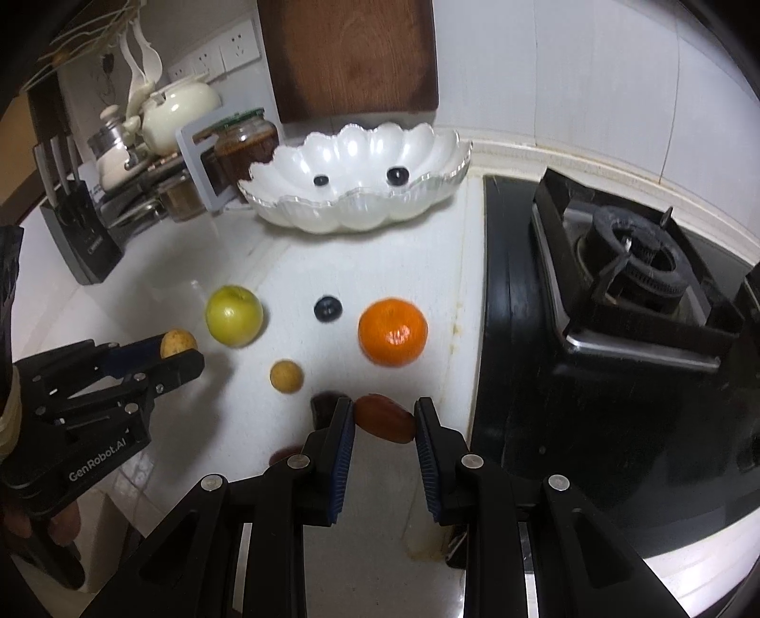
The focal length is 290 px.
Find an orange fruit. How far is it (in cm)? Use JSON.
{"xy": [392, 327], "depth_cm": 17.5}
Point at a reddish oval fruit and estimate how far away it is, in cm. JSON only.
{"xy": [378, 415], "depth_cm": 11.4}
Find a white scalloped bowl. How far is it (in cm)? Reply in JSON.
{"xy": [357, 200], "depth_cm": 22.2}
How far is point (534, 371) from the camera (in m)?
0.173
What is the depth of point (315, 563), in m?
0.119
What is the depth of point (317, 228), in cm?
26.6
